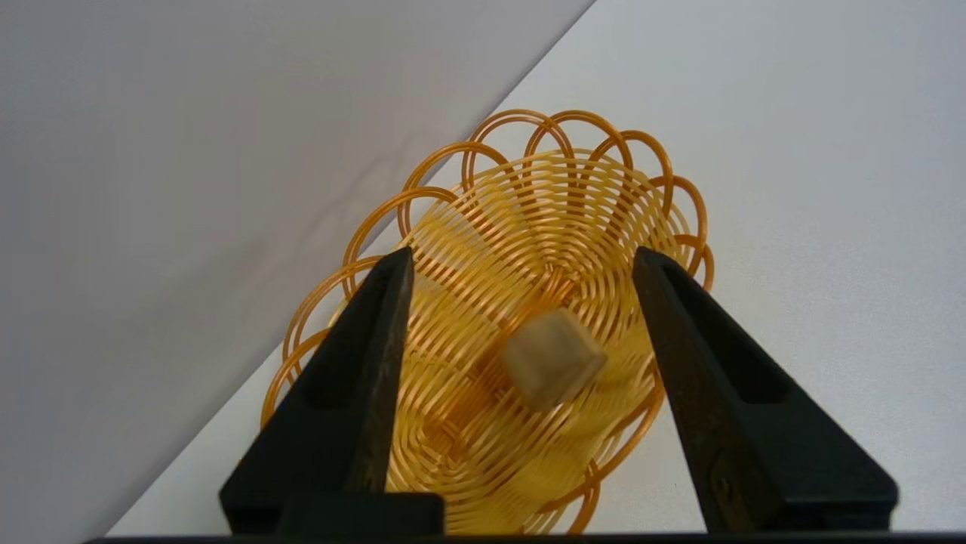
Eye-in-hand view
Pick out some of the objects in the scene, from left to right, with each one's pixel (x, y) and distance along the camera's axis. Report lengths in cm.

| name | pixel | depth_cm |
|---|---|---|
| yellow wicker basket | [533, 214] | 20.5 |
| wooden block | [552, 357] | 17.9 |

